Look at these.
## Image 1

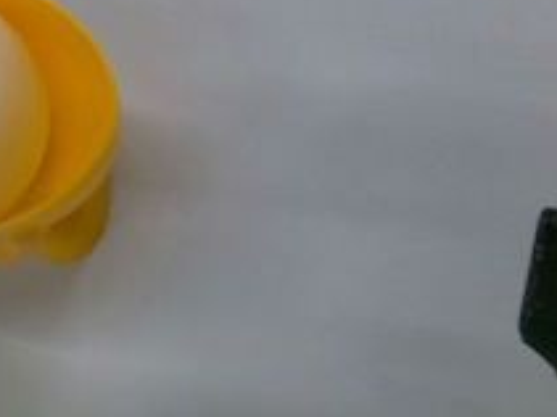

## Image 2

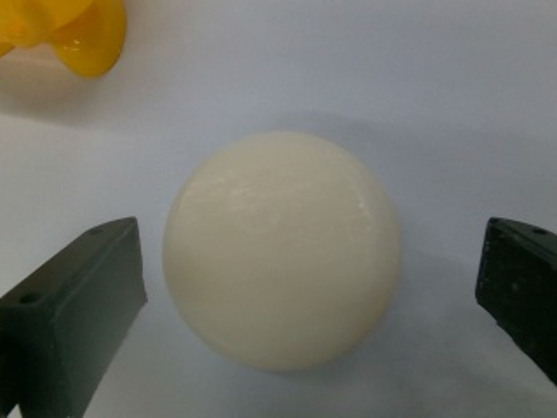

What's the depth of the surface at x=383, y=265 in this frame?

About 96 millimeters from the camera.

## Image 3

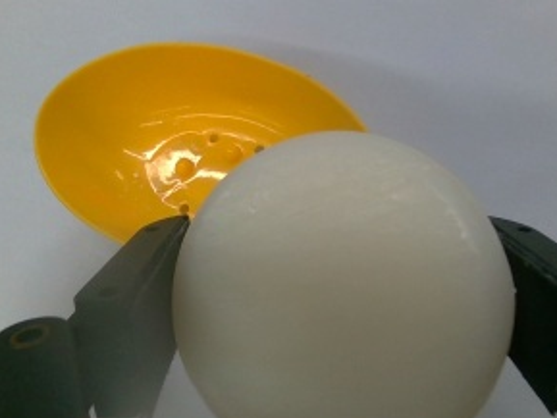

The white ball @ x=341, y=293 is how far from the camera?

It's about 64 millimeters away.

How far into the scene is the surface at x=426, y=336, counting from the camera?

I'd estimate 63 millimeters.

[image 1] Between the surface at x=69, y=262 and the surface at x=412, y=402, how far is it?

Straight line: 103 millimeters.

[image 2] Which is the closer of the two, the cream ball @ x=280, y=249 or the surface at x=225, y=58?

Going with the cream ball @ x=280, y=249.

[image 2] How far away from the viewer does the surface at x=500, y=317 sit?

The surface at x=500, y=317 sits about 86 millimeters away.

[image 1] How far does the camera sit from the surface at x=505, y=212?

164 millimeters or so.

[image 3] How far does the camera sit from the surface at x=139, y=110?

It's roughly 171 millimeters from the lens.

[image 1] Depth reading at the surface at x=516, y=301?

158 millimeters.

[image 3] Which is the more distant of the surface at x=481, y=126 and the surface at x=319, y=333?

The surface at x=481, y=126 is the farther one.

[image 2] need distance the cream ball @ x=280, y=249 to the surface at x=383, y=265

26 millimeters or so.

